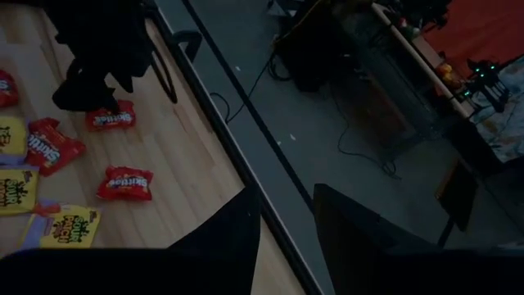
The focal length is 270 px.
Could you estimate how far the yellow candy packet at (64, 229) is from the fingertips of the gripper (centimeters)?
Straight-line range from the fingertips to the yellow candy packet at (64, 229): 38.8 cm.

Along the approach axis, how far is the red candy packet at (124, 185) ahead of the jaws (centimeters)?
Only counting the approach direction, the red candy packet at (124, 185) is forward of the fingertip plane by 27.9 cm.

Before grasping the red candy packet at (124, 185), does the gripper need to go left? Reply YES or NO.
YES

